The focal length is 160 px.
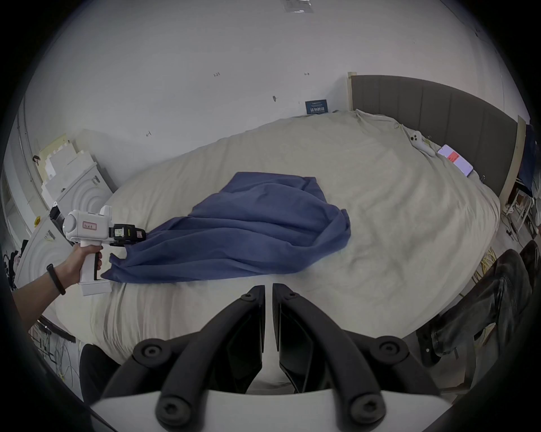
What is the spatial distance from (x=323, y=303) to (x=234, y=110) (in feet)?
3.904

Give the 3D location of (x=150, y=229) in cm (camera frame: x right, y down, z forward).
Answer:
(-34.9, 3.9, 38.0)

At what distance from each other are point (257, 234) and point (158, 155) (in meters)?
1.281

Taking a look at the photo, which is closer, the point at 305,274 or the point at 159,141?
the point at 305,274

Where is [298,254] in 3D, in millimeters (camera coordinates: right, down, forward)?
(35, 49, 199)

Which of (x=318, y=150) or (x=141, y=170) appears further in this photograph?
(x=141, y=170)

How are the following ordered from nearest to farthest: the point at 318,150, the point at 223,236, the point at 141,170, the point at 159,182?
the point at 223,236 < the point at 318,150 < the point at 159,182 < the point at 141,170

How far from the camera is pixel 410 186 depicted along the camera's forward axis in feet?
0.967

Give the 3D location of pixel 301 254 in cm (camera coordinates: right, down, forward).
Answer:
(4.0, 4.8, 19.7)

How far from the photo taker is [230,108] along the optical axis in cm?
93.0

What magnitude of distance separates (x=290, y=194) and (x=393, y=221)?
20.8cm

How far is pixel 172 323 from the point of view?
0.194 metres

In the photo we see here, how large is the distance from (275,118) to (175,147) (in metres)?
0.789

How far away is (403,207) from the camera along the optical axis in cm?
26.0

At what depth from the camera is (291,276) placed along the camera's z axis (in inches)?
8.97

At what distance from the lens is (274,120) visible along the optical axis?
1.038 m

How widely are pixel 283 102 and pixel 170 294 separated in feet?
4.044

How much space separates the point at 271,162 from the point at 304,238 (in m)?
0.337

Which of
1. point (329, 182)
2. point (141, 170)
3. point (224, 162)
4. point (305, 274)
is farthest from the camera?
point (141, 170)

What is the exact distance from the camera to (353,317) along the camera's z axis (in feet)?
0.533

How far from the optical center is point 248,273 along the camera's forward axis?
236 mm

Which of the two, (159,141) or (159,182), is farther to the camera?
(159,141)

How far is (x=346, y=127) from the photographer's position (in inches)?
24.50
